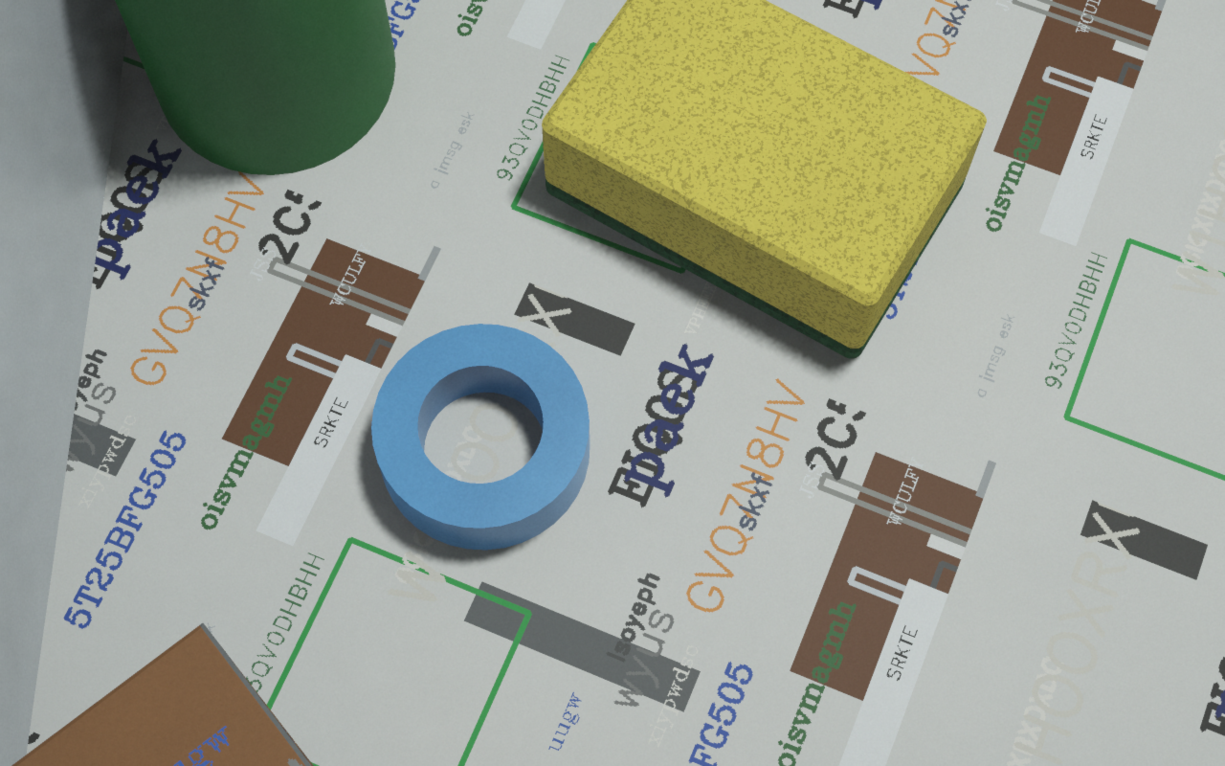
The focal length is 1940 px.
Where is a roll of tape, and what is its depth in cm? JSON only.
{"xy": [457, 376], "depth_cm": 50.2}
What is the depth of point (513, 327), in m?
0.502
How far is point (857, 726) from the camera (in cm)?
48.4
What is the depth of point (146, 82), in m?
0.551
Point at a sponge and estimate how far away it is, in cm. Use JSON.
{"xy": [762, 158], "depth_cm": 49.9}
